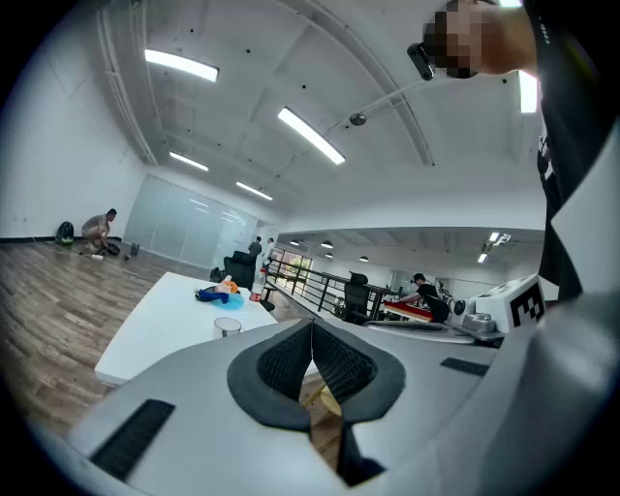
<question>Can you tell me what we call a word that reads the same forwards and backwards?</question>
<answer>A word that reads the same in both directions is called a palindrome.</answer>
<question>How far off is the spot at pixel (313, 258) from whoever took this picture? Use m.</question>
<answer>5.77m.</answer>
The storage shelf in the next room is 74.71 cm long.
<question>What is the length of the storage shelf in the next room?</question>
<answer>The storage shelf is 74.71 cm long.</answer>
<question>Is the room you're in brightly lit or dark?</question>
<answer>The room is brightly lit.</answer>
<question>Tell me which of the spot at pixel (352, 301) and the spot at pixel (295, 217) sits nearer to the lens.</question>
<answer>The spot at pixel (352, 301).</answer>
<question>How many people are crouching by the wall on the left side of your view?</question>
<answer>There is one person crouching there.</answer>
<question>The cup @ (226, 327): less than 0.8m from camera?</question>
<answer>Yes.</answer>
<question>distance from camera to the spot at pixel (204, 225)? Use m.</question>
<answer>4.20m.</answer>
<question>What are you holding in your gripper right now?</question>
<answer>Nothing</answer>
